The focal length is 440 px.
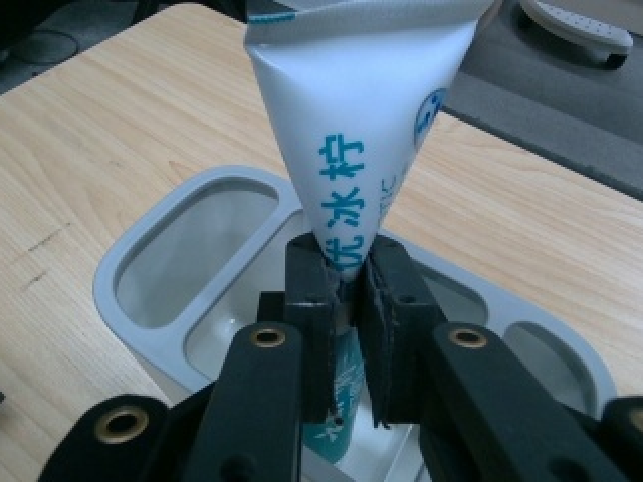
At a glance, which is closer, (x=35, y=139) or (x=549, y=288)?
(x=549, y=288)

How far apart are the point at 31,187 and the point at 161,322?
199 mm

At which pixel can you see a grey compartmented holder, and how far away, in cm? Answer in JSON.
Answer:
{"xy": [181, 211], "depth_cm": 15.6}

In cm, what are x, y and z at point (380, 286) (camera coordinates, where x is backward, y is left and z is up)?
(-8.5, -1.1, -0.9)

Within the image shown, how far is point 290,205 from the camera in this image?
155 millimetres

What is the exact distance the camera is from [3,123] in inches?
12.61

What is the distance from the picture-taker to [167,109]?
1.130 feet

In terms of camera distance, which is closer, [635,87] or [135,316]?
[135,316]

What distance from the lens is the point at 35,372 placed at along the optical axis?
21.9cm

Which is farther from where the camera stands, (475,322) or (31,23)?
(31,23)

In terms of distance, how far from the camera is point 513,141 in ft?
4.27

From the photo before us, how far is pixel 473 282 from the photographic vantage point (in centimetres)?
13.9

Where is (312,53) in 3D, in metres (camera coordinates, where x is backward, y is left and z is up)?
(-0.070, 0.001, 0.030)

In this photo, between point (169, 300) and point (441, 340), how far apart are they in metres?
0.13

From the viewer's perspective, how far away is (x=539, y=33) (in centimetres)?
164.8

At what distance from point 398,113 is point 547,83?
164.6 centimetres

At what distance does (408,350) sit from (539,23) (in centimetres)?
182.9

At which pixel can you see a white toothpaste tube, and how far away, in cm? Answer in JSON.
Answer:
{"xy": [360, 131], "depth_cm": 7.5}

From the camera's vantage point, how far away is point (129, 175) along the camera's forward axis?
30.1cm
